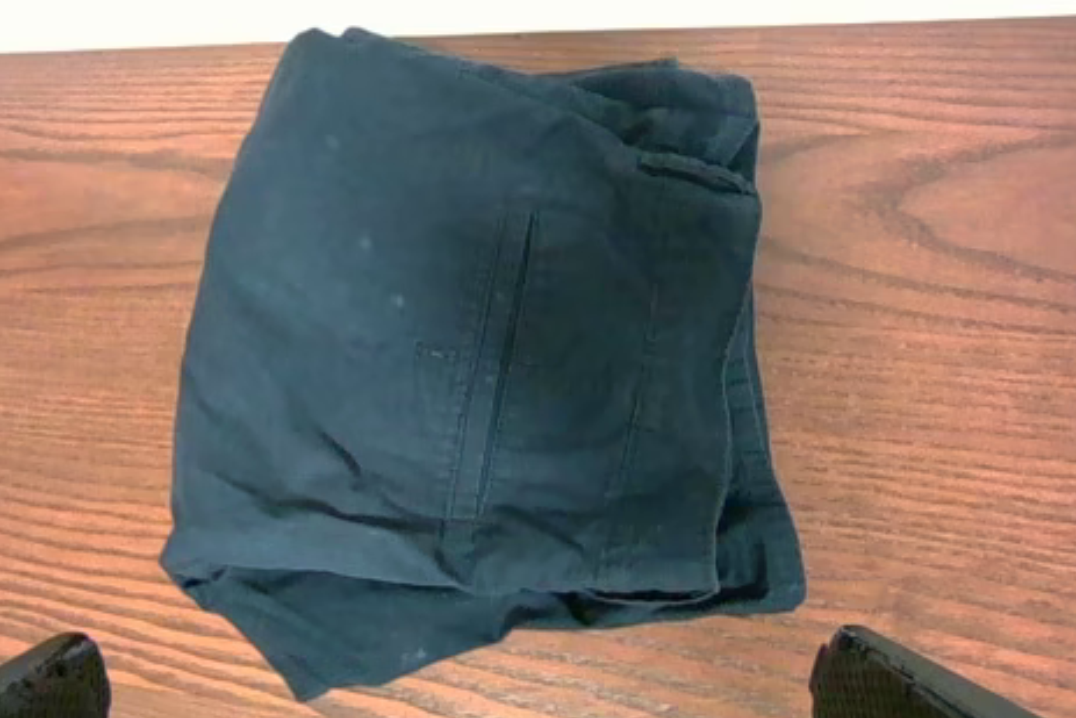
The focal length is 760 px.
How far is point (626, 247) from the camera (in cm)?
31.2
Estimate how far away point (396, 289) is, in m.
0.328
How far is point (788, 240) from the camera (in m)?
0.345
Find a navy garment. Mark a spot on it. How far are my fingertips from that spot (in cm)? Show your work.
Where the fingertips would meet: at (454, 674), depth ≈ 9.5 cm
Navy garment: at (472, 447), depth ≈ 31.7 cm
Ahead = object depth - fingertip depth = 31.7 - 9.5 = 22.2 cm
Right of the fingertips ≈ 0.6 cm
Down from the fingertips ≈ -1.7 cm
Total distance = √(ahead² + right² + down²) = √(22.2² + 0.6² + (-1.7)²) = 22.3 cm
